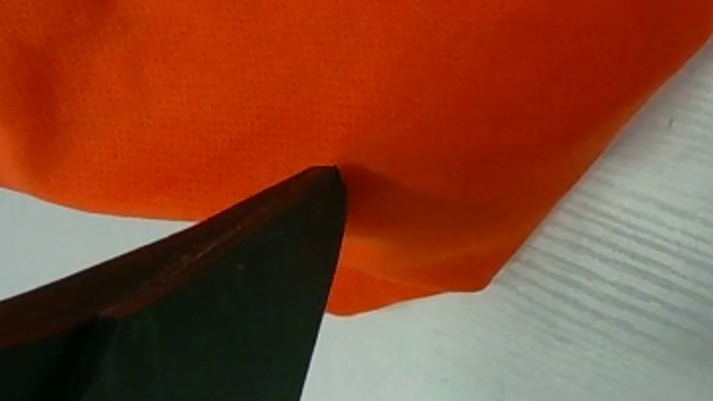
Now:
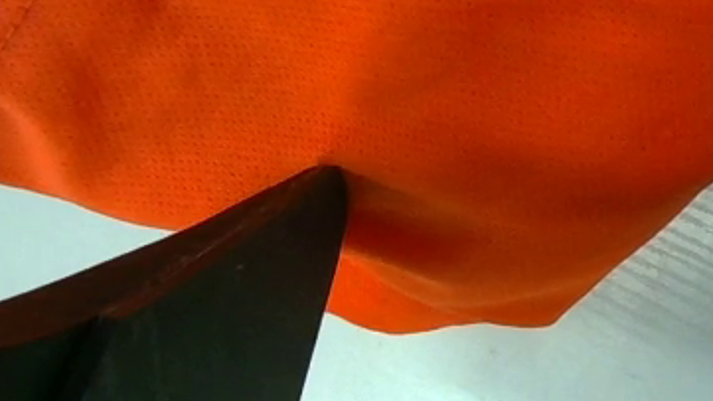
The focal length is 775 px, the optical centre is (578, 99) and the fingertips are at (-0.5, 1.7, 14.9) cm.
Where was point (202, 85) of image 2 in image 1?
[147, 79]
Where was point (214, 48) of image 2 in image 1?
[158, 43]
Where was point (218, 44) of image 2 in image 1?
[162, 40]
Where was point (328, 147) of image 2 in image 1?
[262, 129]
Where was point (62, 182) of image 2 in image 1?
[17, 174]
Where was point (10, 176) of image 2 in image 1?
out of view
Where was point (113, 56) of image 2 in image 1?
[67, 52]
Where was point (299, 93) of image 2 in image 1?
[235, 82]
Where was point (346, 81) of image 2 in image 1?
[278, 68]
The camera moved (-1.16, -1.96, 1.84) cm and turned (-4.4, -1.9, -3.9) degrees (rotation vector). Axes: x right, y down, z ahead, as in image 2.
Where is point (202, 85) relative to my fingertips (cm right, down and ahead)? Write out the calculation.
In image 1: (147, 79)
Lens distortion: small
With the camera's turn undone = (147, 79) rotated by (4.4, 1.9, 3.9) degrees = (182, -8)
Parallax in y = -8 - 85 = -93 px
Pixels from centre = -8 - 99 = -107 px
Depth = (focal length × move down - pixels from centre × move ahead) / parallax = (775 × (-1.96) - (-107) × 1.84) / (-93) = (-1519 - (-196.88)) / (-93) = -1322.12 / (-93) = 14.2 cm
Right of the camera = (x - centre x) × depth / focal length = (202 - 578) × 14.2 / 775 = -6.9 cm
Down from the camera = (y - centre y) × depth / focal length = (85 - 99) × 14.2 / 775 = -0.3 cm
From the fingertips = (right, down, depth) - fingertips = (-6.9, -0.3, 14.2) - (-0.5, 1.7, 14.9) = (-6.4, -2.0, -0.7) cm
Is that point where the fingertips would close? no
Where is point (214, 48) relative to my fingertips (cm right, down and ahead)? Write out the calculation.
In image 1: (158, 43)
Lens distortion: small
With the camera's turn undone = (158, 43) rotated by (4.4, 1.9, 3.9) degrees = (193, -43)
Parallax in y = -43 - 48 = -91 px
Pixels from centre = -43 - 99 = -142 px
Depth = (focal length × move down - pixels from centre × move ahead) / parallax = (775 × (-1.96) - (-142) × 1.84) / (-91) = (-1519 - (-261.28)) / (-91) = -1257.72 / (-91) = 13.8 cm
Right of the camera = (x - centre x) × depth / focal length = (214 - 578) × 13.8 / 775 = -6.5 cm
Down from the camera = (y - centre y) × depth / focal length = (48 - 99) × 13.8 / 775 = -0.9 cm
From the fingertips = (right, down, depth) - fingertips = (-6.5, -0.9, 13.8) - (-0.5, 1.7, 14.9) = (-6.0, -2.6, -1.1) cm
Is that point where the fingertips would close? no
